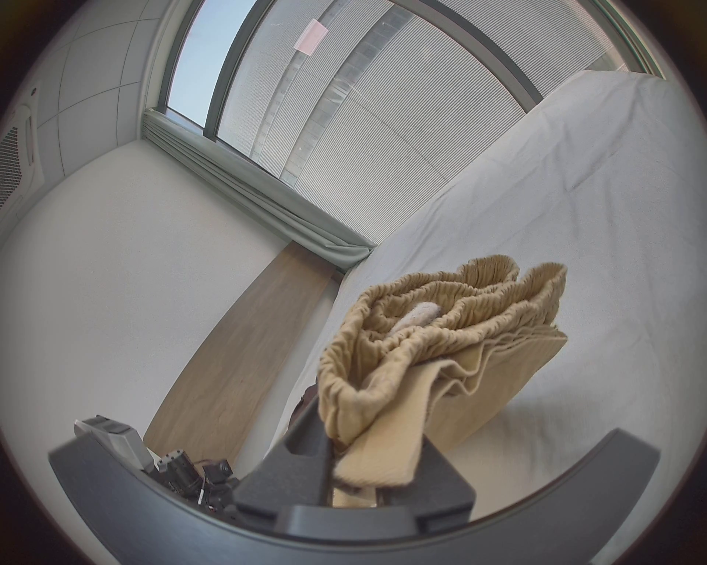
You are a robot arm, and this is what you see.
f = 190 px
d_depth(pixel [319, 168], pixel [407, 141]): 240 mm
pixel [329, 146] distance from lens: 1006 mm
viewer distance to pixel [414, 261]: 657 mm
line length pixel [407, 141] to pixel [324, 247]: 820 mm
